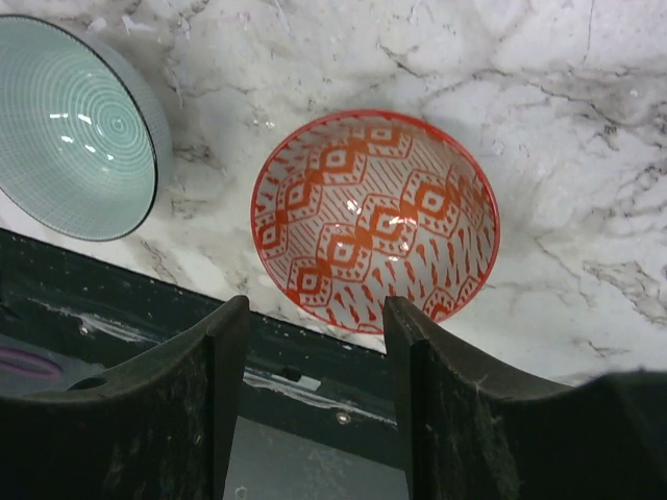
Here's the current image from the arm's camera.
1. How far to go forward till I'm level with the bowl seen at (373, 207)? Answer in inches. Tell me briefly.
Still 3.5 inches.
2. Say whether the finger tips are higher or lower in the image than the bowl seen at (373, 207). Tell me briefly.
The finger tips are lower in the image.
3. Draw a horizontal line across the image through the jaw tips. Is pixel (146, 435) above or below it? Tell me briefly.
In the image, pixel (146, 435) is below the jaw tips.
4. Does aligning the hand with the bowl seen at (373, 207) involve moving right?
yes
